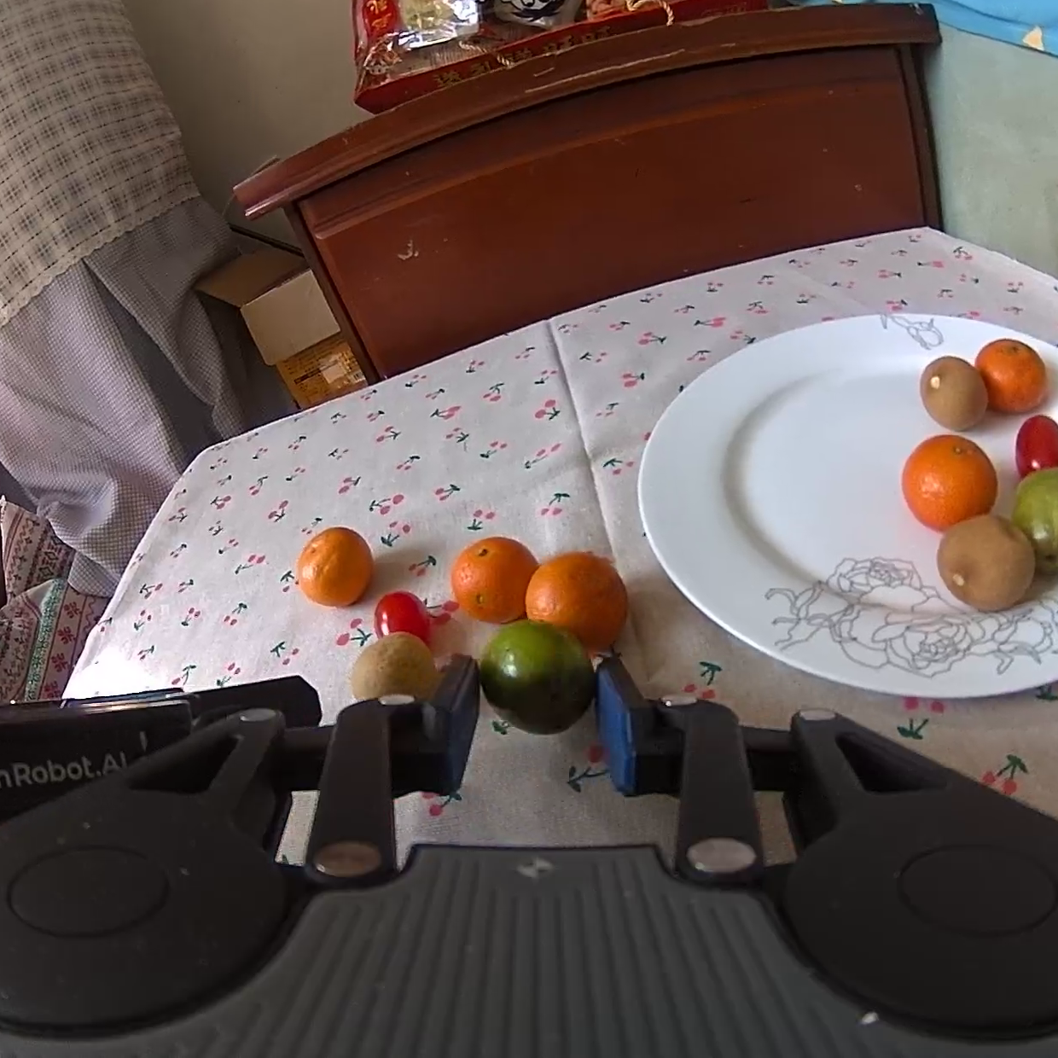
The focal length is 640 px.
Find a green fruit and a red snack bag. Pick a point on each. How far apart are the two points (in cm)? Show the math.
Green fruit: pixel (537, 675), depth ≈ 13.6 cm
Red snack bag: pixel (542, 16), depth ≈ 43.3 cm
Gap across the image ≈ 48.5 cm
Depth gap = 43.3 − 13.6 = 29.7 cm
Total distance = √(gap across the image² + depth gap²) = √(48.5² + 29.7²) = 56.9 cm
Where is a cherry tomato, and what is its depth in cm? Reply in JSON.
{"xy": [403, 615], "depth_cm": 21.3}
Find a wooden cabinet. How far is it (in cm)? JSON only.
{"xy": [611, 197], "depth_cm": 37.0}
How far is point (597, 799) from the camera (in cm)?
15.4
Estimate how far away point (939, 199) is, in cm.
35.3
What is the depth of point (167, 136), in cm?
51.4
